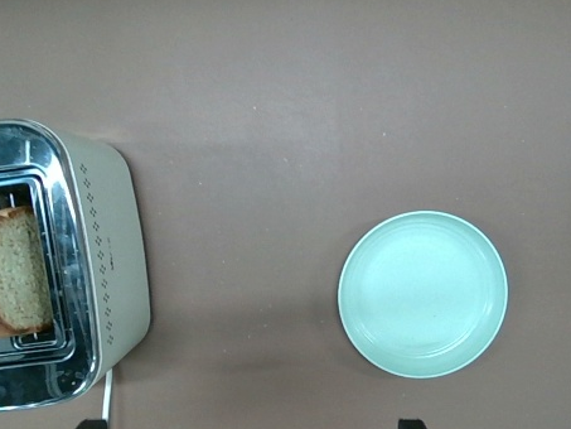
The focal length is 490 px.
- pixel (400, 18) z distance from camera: 58.1 cm
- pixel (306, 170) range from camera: 58.7 cm
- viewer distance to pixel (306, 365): 59.3 cm
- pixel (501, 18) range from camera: 57.9 cm
